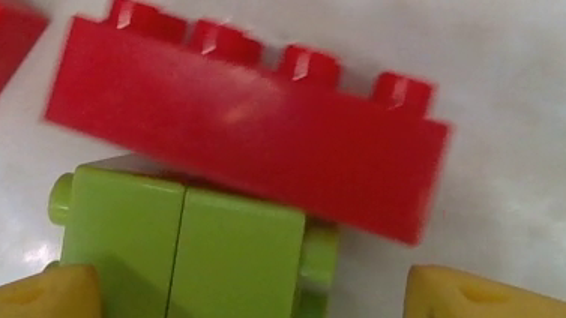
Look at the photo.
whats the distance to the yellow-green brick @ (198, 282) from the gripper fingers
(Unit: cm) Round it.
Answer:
1
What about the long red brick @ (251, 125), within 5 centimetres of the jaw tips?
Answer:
yes
